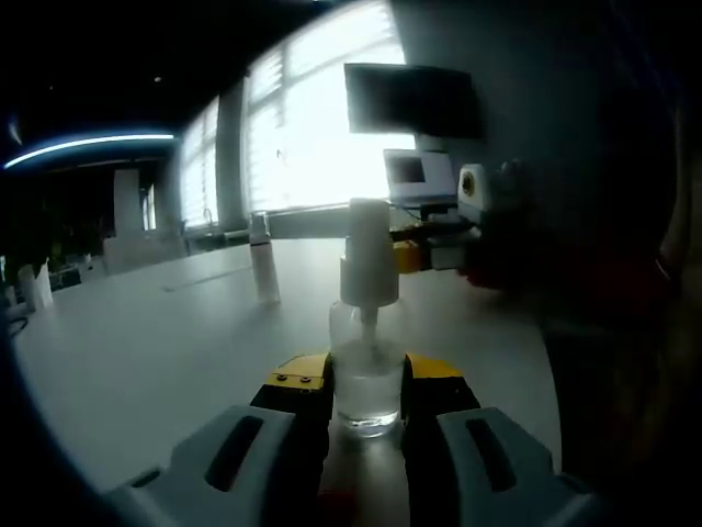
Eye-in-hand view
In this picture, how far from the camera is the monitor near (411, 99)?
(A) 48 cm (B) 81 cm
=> B
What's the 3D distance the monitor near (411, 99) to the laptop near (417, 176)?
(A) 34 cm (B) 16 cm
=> A
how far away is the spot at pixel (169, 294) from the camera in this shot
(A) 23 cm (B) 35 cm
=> B
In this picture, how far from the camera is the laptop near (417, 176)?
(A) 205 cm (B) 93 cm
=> B
